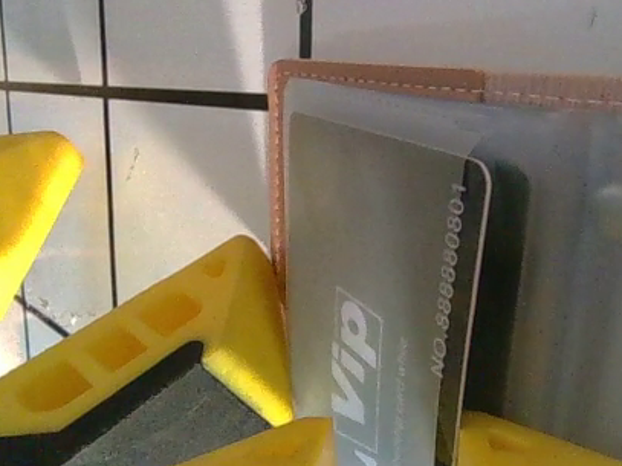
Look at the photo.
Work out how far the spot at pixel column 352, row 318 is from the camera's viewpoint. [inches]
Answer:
Somewhere near 4.0 inches.
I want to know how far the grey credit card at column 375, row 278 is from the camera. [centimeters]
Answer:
Roughly 9.5 centimeters.
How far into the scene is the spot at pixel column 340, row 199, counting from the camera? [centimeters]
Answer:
About 10.3 centimeters.
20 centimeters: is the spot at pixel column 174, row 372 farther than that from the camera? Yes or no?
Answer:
No
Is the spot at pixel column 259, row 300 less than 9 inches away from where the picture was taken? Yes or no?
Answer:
Yes
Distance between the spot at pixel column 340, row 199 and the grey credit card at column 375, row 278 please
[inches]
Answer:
I get 0.6 inches.
